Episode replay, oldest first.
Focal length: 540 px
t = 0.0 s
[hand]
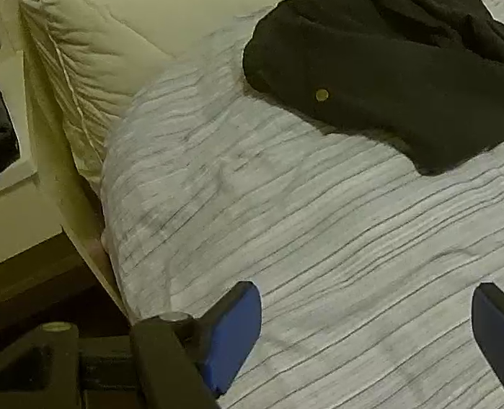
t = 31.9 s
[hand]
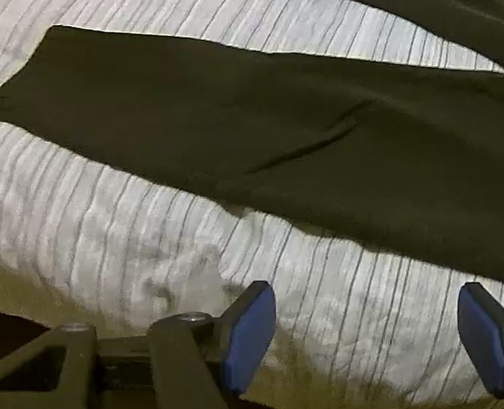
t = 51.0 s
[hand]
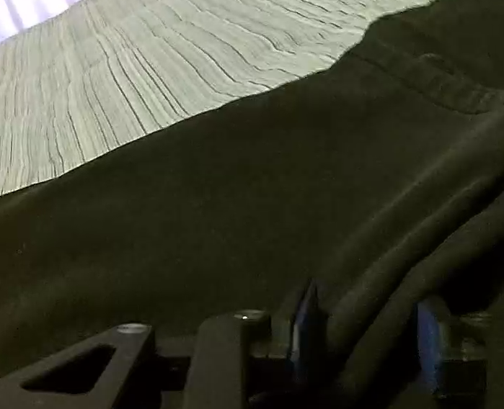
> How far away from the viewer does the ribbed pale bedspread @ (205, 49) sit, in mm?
557 millimetres.
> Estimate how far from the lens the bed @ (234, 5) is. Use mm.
659 millimetres.
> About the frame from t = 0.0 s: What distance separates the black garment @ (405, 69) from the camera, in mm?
658 millimetres.
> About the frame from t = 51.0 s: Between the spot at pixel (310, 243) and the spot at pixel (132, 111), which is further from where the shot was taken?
The spot at pixel (132, 111).
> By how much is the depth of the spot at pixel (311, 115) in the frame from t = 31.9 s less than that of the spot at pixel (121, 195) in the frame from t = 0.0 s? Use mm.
319 millimetres.
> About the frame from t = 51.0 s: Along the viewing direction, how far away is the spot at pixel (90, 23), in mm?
962 millimetres.
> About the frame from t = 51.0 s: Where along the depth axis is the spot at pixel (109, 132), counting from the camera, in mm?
475 millimetres.
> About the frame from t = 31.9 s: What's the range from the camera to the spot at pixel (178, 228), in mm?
437 millimetres.
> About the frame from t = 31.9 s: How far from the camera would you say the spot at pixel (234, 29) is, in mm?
549 millimetres.
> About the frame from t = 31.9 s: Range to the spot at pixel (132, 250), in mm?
435 millimetres.
